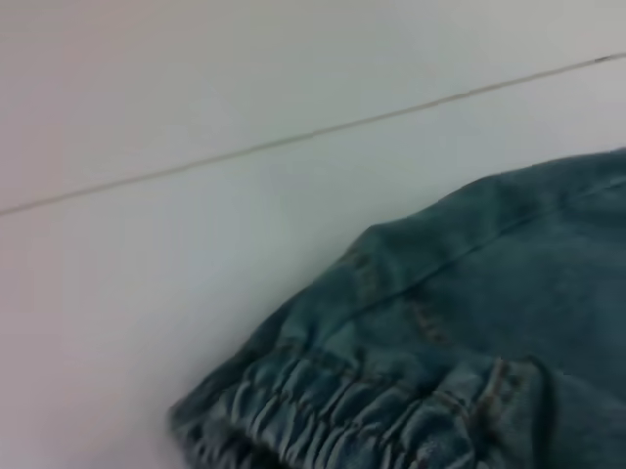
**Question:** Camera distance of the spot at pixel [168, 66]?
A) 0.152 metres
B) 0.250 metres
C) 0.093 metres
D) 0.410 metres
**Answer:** D) 0.410 metres

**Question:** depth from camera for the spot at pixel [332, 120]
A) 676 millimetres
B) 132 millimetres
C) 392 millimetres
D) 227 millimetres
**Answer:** C) 392 millimetres

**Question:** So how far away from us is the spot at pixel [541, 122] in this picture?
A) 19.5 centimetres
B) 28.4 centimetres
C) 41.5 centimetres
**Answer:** C) 41.5 centimetres

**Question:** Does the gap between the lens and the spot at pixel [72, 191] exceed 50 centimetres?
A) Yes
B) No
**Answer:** B) No

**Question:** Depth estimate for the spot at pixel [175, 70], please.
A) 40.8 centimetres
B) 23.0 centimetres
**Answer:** A) 40.8 centimetres

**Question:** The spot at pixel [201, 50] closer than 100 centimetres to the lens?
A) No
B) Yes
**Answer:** B) Yes

